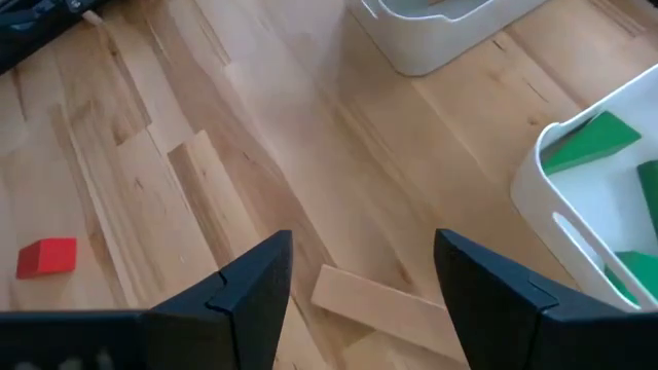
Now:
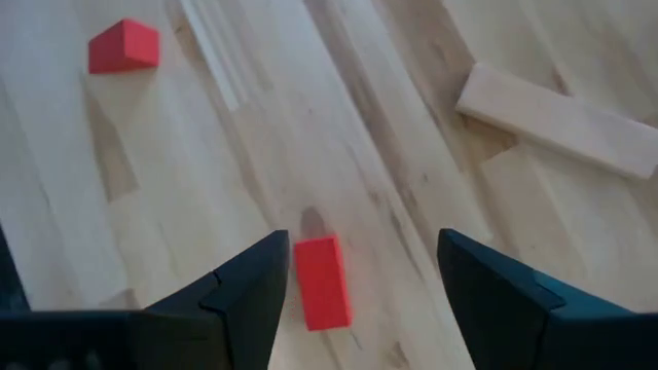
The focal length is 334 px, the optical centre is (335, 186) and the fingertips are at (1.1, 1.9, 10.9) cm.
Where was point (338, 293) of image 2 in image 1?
out of view
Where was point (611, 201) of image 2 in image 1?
out of view
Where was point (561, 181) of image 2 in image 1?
[415, 365]
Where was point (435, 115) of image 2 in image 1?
[299, 308]
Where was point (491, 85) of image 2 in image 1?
[339, 284]
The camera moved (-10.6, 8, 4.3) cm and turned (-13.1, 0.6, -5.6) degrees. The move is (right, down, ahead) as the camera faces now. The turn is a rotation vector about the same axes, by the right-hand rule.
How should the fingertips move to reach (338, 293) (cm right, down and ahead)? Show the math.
Same point in image 1: out of view, so can't triangulate
Depth ≈ 22.3 cm
Right of the camera = (x - centre x) * depth / focal length = (338 - 335) * 22.3 / 334 = 0.2 cm
Down from the camera = (y - centre y) * depth / focal length = (293 - 186) * 22.3 / 334 = 7.1 cm
From the fingertips = (right, down, depth) - fingertips = (0.2, 7.1, 22.3) - (1.1, 1.9, 10.9) = (-0.9, 5.2, 11.4) cm
If I closed now, would that point be between the fingertips? no
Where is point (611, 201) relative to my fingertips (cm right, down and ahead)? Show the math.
Same point in image 1: out of view, so can't triangulate
Depth ≈ 21.3 cm
Right of the camera ≈ 17.8 cm
Down from the camera ≈ 1.0 cm
From the fingertips = (right, down, depth) - fingertips = (17.8, 1.0, 21.3) - (1.1, 1.9, 10.9) = (16.7, -0.9, 10.4) cm
If I closed now, would that point be between the fingertips? no
